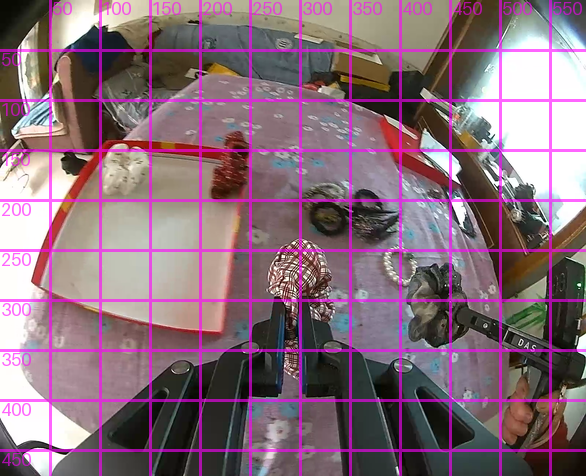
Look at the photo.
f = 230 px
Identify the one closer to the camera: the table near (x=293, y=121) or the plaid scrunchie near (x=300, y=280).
the plaid scrunchie

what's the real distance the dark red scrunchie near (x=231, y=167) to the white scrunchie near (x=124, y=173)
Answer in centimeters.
roughly 15.4 centimetres

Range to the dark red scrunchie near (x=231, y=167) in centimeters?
roughly 25.8 centimetres

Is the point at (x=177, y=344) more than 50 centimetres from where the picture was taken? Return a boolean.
false

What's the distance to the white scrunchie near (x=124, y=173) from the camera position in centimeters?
roughly 23.1 centimetres

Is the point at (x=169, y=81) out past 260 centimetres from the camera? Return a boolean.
false

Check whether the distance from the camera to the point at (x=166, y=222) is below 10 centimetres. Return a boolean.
false

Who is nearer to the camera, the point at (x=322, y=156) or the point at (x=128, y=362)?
the point at (x=128, y=362)

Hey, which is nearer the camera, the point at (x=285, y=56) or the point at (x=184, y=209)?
the point at (x=184, y=209)

